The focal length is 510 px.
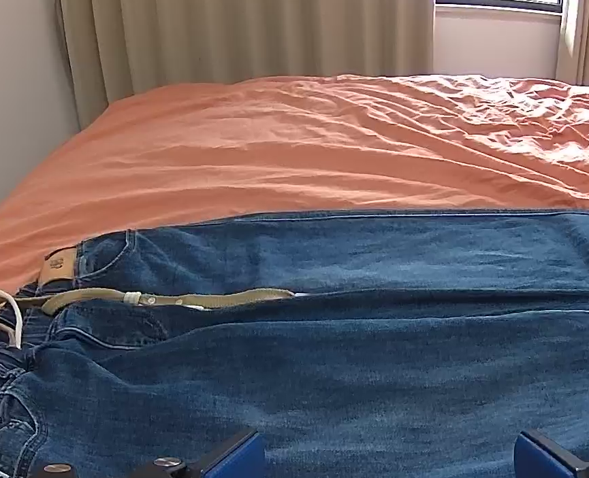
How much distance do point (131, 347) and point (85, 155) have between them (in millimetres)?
618

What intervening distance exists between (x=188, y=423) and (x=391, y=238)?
1.113 ft

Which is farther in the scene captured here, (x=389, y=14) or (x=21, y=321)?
(x=389, y=14)

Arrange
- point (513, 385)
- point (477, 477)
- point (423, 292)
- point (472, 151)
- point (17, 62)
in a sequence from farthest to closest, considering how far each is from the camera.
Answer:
1. point (17, 62)
2. point (472, 151)
3. point (423, 292)
4. point (513, 385)
5. point (477, 477)

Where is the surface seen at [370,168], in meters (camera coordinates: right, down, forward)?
(0.114, -0.108, 0.777)

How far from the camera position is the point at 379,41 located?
5.901 feet

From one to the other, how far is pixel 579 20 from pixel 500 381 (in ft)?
6.125

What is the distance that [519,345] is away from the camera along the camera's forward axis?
41.7cm

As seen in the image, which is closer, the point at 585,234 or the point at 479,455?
the point at 479,455

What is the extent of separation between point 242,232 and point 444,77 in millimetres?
885

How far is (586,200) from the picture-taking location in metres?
0.659

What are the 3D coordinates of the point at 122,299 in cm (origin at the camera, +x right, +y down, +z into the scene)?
(-18.2, 5.8, 51.8)

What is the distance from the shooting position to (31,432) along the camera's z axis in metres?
0.354

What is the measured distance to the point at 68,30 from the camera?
1784mm

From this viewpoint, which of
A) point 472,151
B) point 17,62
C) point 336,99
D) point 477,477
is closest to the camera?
point 477,477

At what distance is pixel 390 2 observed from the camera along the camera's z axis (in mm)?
1720

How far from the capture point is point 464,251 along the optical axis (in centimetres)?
58.3

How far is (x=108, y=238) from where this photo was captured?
613 millimetres

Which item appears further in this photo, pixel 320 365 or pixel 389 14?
pixel 389 14

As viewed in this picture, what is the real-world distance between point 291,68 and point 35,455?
1.725 m

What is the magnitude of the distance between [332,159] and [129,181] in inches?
12.85

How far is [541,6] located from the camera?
183.7 cm

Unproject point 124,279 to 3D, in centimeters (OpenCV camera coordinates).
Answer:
(-18.9, 4.0, 54.8)
